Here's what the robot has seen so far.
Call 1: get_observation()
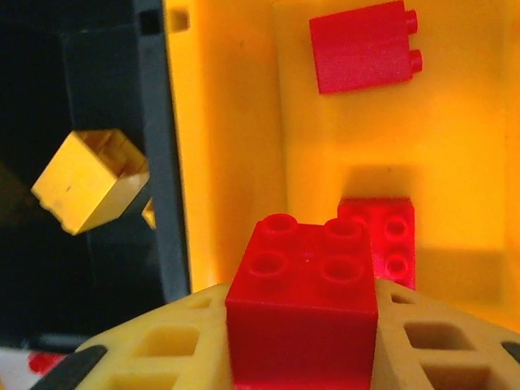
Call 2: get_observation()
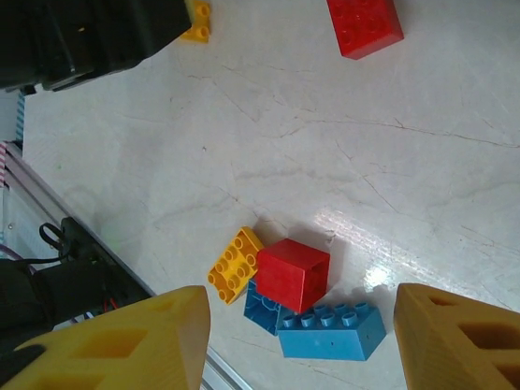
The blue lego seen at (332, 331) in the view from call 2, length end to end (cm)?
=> 7.2
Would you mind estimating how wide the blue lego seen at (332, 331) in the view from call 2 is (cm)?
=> 3.3
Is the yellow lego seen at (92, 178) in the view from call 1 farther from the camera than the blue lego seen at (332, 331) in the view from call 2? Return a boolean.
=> False
